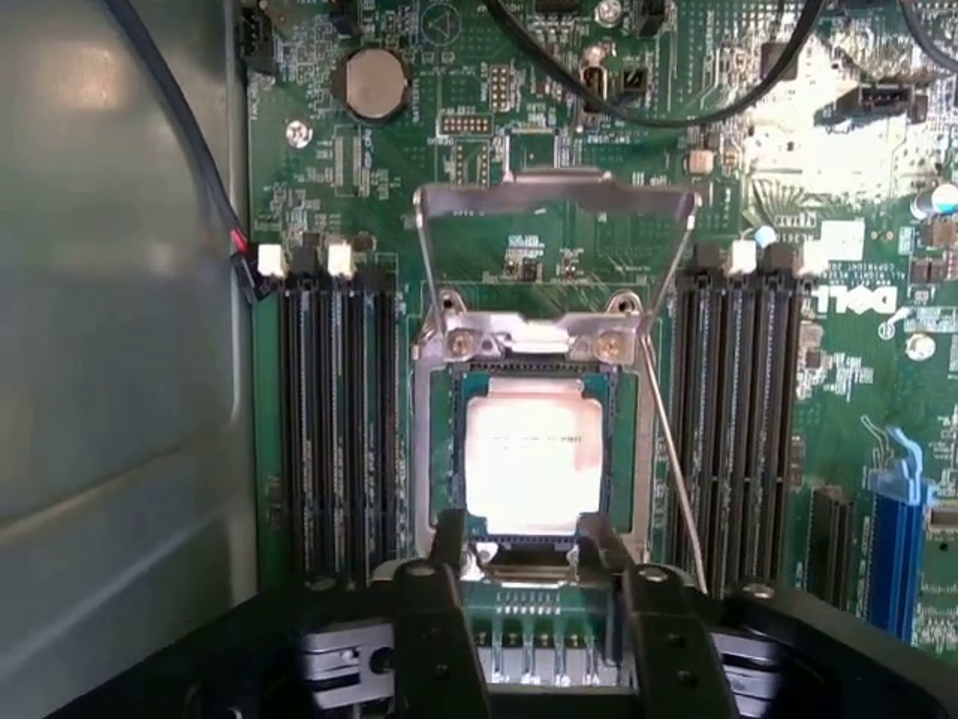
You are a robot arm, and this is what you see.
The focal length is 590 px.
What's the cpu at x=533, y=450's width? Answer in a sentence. The real width of the cpu at x=533, y=450 is roughly 0.043 meters.
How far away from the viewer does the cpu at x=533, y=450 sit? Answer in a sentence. Along the camera's viewing axis, the cpu at x=533, y=450 is 0.184 meters out.
